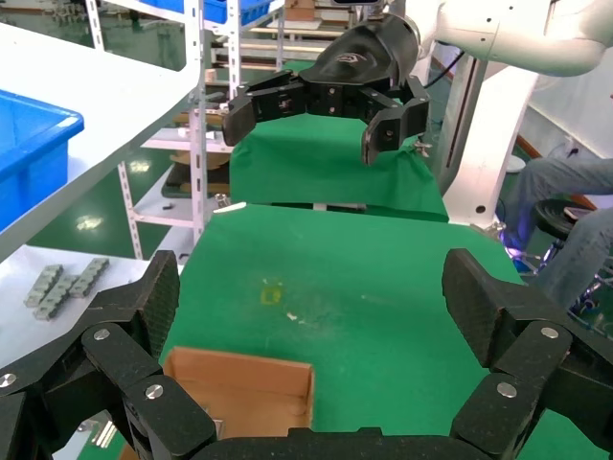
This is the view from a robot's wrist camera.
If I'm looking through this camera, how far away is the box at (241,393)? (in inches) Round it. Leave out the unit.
20
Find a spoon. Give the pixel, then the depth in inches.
Spoon not found
